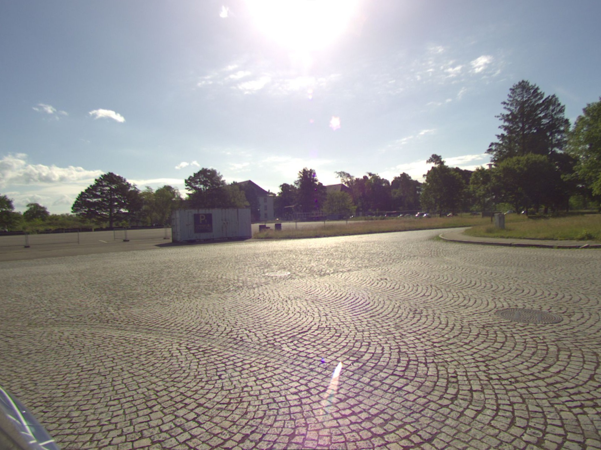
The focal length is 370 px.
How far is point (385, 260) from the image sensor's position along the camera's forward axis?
1272cm

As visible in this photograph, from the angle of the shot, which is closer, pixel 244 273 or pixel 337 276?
pixel 337 276

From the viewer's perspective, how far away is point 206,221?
99.2 ft

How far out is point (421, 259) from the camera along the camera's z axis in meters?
12.8

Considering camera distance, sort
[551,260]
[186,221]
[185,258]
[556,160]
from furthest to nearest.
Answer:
1. [556,160]
2. [186,221]
3. [185,258]
4. [551,260]

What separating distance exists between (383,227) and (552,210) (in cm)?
4445

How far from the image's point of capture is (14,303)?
813 cm

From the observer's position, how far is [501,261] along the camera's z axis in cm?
1117

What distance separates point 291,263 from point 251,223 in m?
19.5

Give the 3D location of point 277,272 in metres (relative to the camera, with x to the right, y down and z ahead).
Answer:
(-0.67, 1.37, 11.12)

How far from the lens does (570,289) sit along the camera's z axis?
6.96m

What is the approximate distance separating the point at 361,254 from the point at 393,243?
7.62 metres

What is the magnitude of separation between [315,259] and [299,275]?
13.2ft

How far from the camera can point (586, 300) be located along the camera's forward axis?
611cm

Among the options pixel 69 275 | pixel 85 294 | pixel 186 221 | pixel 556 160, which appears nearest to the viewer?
pixel 85 294

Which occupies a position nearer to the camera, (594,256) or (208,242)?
(594,256)

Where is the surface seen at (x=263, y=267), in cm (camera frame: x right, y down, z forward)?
(-122, 137, 1259)

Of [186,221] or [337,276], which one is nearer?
[337,276]

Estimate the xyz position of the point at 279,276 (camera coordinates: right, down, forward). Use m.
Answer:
(-0.57, 1.37, 10.18)

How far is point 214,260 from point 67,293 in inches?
267

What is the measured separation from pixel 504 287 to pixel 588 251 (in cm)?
795

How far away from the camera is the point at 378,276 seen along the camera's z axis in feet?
30.3

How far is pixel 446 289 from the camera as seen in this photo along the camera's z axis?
7451mm
